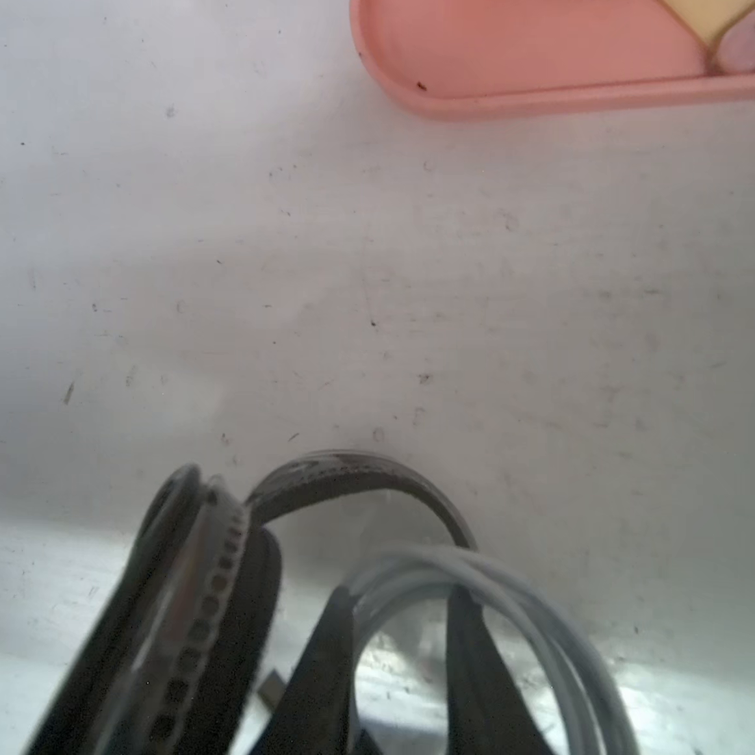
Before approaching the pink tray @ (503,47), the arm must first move 1.2 inches to the right and 4.2 inches up.
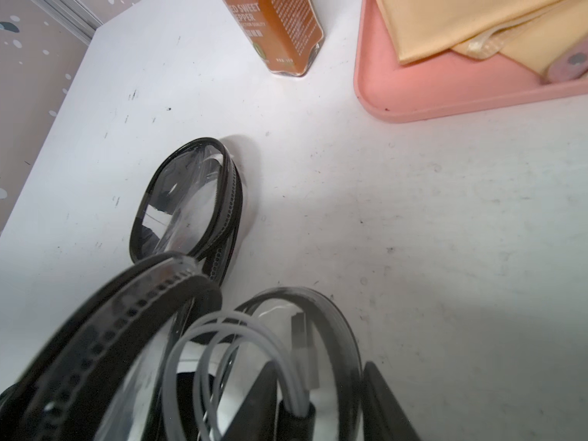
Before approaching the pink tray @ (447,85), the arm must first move 3.0 inches to the right and 3.5 inches up.
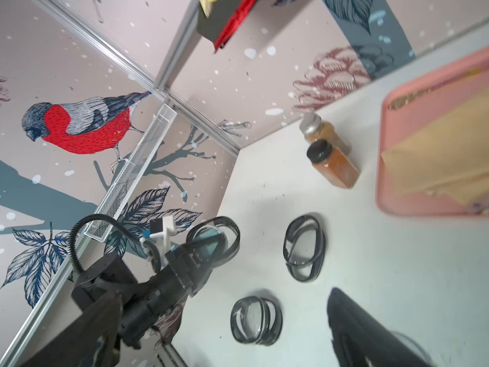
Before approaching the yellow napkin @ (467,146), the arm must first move 13.2 inches to the right and 0.1 inches up.
